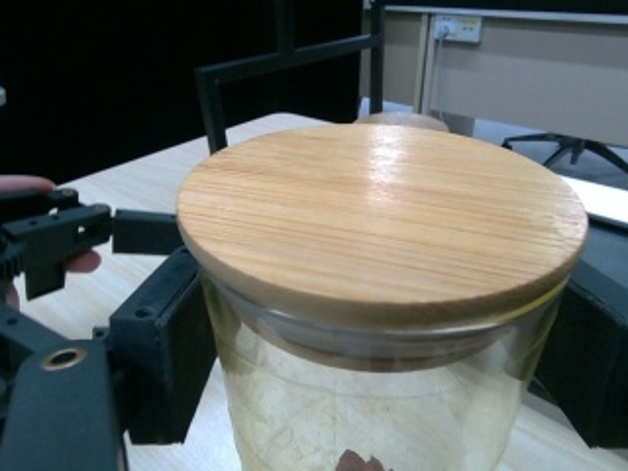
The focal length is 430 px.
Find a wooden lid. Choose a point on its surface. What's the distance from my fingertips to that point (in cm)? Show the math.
Where the fingertips would meet: at (360, 260), depth ≈ 11.2 cm
Wooden lid: at (371, 226), depth ≈ 6.5 cm
Ahead = object depth − fingertip depth = 6.5 − 11.2 = -4.7 cm
Right of the fingertips ≈ -0.2 cm
Down from the fingertips ≈ -0.8 cm
Distance = √(ahead² + right² + down²) = √((-4.7)² + (-0.2)² + (-0.8)²) = 4.8 cm
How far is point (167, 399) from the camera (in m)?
0.071
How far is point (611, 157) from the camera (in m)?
1.865
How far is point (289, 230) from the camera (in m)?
0.064
